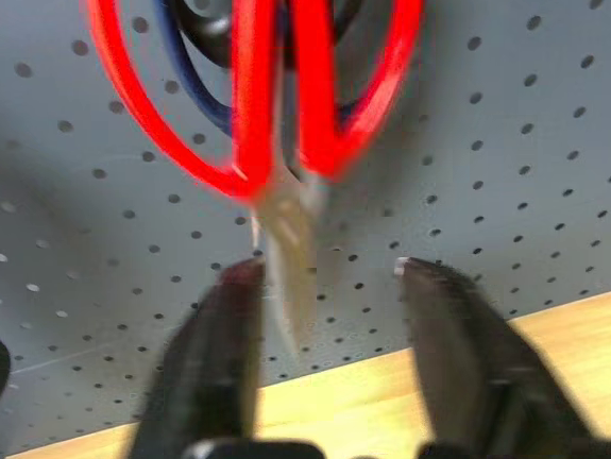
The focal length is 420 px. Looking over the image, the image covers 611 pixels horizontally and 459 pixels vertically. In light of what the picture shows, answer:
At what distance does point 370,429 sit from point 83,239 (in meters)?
0.216

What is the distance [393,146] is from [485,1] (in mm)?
70

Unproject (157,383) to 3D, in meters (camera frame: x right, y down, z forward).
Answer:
(-0.028, 0.029, 0.078)

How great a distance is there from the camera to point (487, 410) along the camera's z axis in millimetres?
76

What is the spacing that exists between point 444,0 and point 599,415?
0.255 m

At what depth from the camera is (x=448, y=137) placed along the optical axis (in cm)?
20.8

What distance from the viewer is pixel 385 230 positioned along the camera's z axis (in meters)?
0.243

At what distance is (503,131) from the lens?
0.210 m

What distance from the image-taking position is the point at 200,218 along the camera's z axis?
21.9cm

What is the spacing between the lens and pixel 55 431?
1.076ft

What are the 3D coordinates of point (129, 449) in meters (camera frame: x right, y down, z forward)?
(-0.030, 0.038, 0.070)

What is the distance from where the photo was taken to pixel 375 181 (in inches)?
8.63

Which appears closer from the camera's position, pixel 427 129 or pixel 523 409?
pixel 523 409

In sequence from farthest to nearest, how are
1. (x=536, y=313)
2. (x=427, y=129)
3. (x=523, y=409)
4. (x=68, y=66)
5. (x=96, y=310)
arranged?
1. (x=536, y=313)
2. (x=96, y=310)
3. (x=427, y=129)
4. (x=68, y=66)
5. (x=523, y=409)

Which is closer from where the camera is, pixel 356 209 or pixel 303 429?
pixel 356 209

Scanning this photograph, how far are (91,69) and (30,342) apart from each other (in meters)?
0.188

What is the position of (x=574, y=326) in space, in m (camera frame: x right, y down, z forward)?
(0.190, 0.069, 0.295)

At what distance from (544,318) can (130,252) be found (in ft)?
0.935

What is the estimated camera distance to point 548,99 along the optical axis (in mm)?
202

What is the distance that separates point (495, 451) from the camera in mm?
77

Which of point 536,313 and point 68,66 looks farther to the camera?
point 536,313

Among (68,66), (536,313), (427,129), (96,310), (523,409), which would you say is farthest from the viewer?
(536,313)

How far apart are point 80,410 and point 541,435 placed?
0.342 meters
